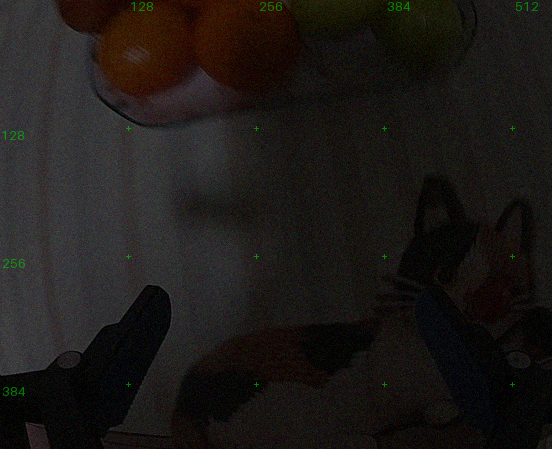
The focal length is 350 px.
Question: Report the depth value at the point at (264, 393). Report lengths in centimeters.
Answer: 19.9 cm

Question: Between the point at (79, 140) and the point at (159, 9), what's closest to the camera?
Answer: the point at (159, 9)

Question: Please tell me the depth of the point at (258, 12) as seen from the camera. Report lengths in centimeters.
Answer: 15.7 cm

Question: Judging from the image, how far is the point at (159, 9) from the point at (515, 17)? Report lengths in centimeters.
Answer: 28.2 cm

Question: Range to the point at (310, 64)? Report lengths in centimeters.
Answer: 20.2 cm

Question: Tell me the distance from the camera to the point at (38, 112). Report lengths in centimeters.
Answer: 22.9 cm

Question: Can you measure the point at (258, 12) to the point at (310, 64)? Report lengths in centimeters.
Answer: 5.6 cm

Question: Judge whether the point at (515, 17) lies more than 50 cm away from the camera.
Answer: no

